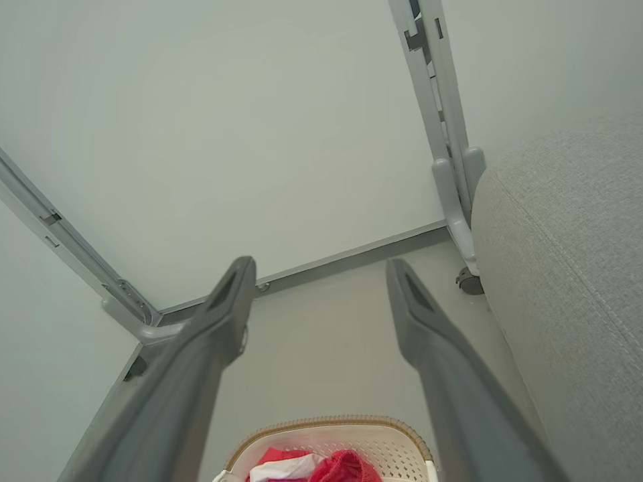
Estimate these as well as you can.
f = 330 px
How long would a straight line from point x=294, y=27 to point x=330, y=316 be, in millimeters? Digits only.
664
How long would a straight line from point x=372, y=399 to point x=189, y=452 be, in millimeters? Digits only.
648
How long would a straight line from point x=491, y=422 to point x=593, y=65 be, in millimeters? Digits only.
868
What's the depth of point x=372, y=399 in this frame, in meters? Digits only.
0.633
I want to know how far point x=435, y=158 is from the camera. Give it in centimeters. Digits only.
77.7
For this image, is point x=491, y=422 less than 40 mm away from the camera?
No.
